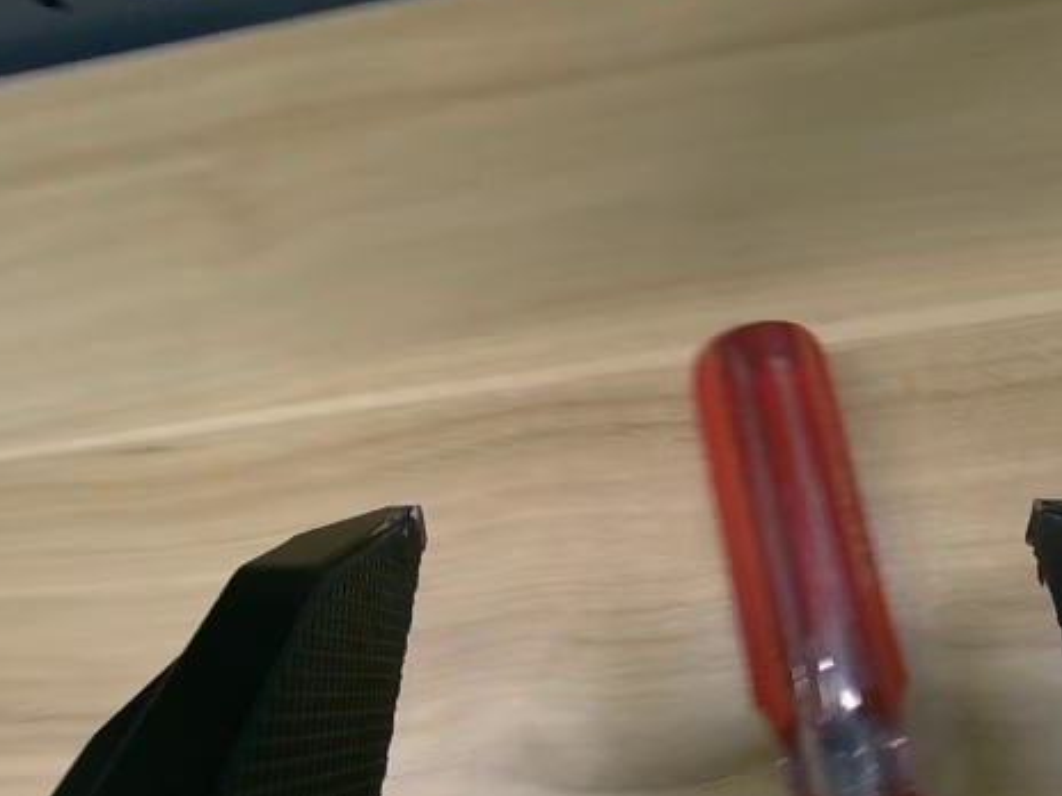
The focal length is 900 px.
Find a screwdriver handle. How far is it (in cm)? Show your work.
Location: (811, 586)
Endpoints: (739, 621), (880, 590)
Apparent size = √((880 - 739)² + (621 - 590)²) = 144 px
Actual size ≈ 2.3 cm
Depth = focal length × actual size / apparent size = 900 × 2.3 / 144 = 14.4 cm
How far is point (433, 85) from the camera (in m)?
0.204
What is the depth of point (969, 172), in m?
0.171
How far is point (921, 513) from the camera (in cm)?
15.1
